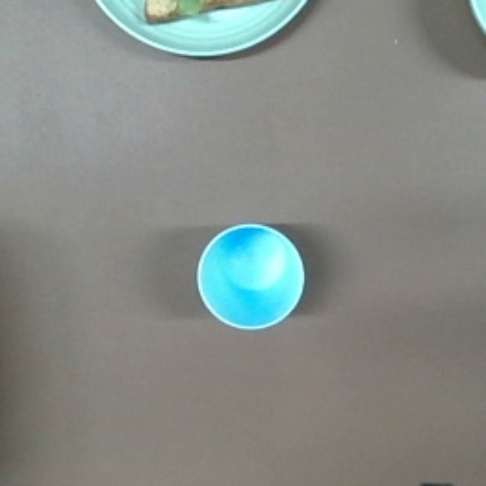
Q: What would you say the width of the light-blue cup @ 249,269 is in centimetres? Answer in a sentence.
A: To grasp the light-blue cup @ 249,269, the gripper must open about 8.2cm.
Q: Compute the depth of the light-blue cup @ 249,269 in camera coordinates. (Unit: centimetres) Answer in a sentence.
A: From the lens, the light-blue cup @ 249,269 is about 59.5cm away.
